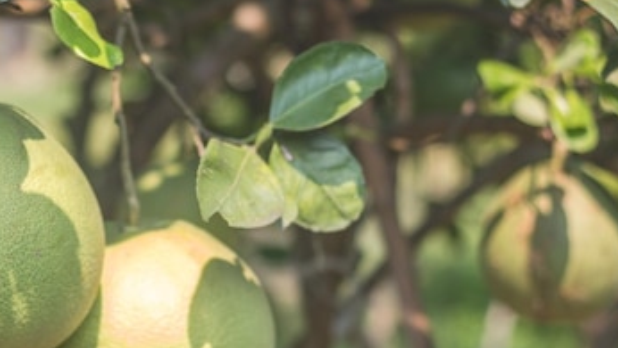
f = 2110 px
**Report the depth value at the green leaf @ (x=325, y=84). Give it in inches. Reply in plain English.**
It's about 43.2 inches away.

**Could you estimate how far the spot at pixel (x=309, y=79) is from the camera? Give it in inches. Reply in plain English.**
Somewhere near 43.3 inches.

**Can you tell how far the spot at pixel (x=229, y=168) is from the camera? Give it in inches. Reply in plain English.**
Maybe 41.4 inches.

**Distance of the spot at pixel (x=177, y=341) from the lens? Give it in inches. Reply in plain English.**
Roughly 43.0 inches from the viewpoint.

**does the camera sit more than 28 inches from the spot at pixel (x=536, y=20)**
yes

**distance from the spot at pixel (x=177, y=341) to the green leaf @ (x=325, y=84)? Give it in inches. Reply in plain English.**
approx 6.1 inches

